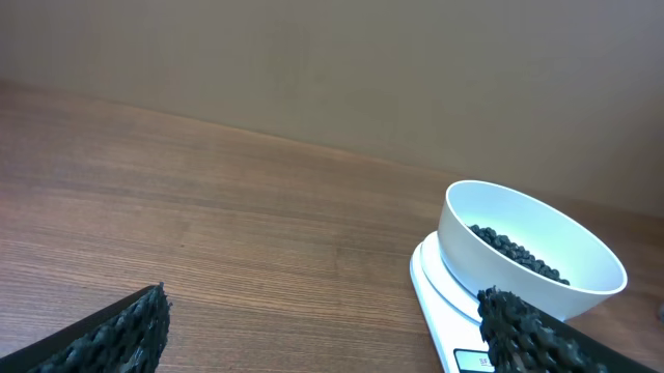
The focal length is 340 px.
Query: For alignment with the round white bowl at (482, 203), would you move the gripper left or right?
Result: Right
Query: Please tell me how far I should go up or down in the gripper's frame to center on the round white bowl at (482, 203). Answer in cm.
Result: Down 11.7 cm
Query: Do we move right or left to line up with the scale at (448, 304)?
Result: Right
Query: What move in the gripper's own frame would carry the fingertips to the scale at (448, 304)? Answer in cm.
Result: Right 10.9 cm, then down 16.6 cm, then forward 16.5 cm
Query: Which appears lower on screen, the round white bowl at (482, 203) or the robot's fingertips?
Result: The robot's fingertips
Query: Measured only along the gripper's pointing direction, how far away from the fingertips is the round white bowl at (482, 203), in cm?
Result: 27.3 cm
